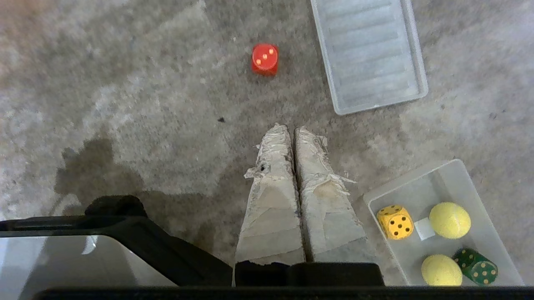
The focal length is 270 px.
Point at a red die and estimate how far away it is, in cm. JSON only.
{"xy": [265, 59], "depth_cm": 48.9}
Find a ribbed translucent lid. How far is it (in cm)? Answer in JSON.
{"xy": [369, 54], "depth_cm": 52.3}
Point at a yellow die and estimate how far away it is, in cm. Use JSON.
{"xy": [394, 222], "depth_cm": 48.9}
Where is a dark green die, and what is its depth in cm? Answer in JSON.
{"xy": [475, 266], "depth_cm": 47.9}
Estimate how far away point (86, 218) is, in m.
0.370
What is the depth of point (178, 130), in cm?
56.1
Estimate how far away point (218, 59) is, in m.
0.547
